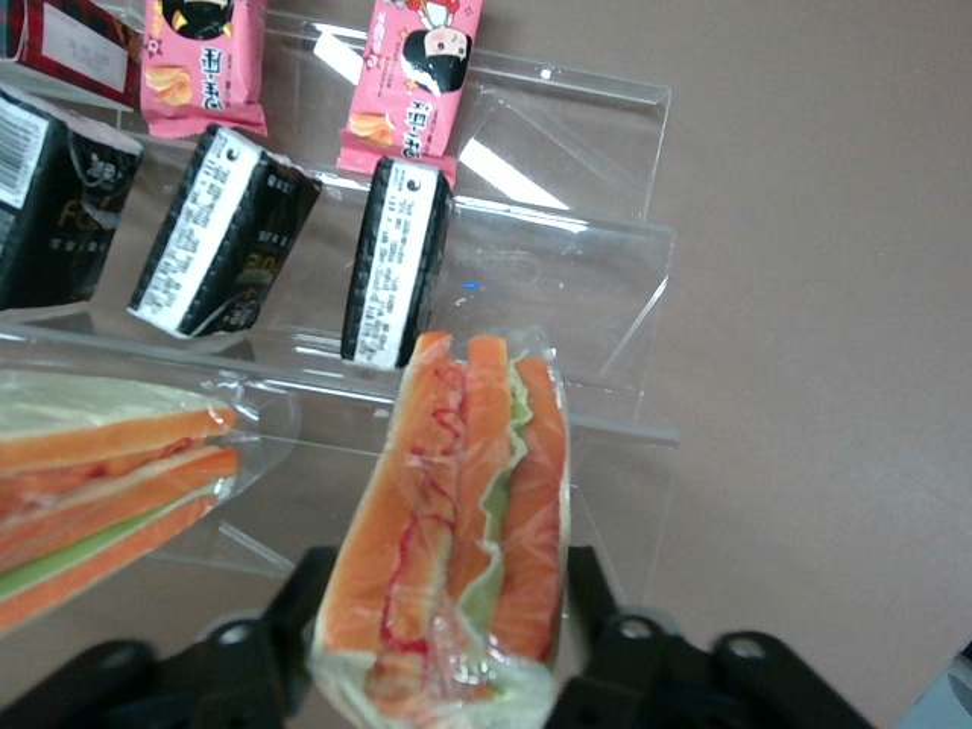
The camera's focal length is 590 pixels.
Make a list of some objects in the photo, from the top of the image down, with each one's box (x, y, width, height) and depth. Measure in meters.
pink snack package: [141, 0, 126, 137]; 0.267 m
pink snack package: [337, 0, 146, 184]; 0.271 m
red plaid box: [0, 0, 141, 109]; 0.250 m
clear acrylic display stand: [0, 0, 677, 703]; 0.345 m
black snack package: [0, 85, 143, 225]; 0.206 m
black snack package: [129, 125, 193, 212]; 0.202 m
black snack package: [342, 158, 111, 211]; 0.204 m

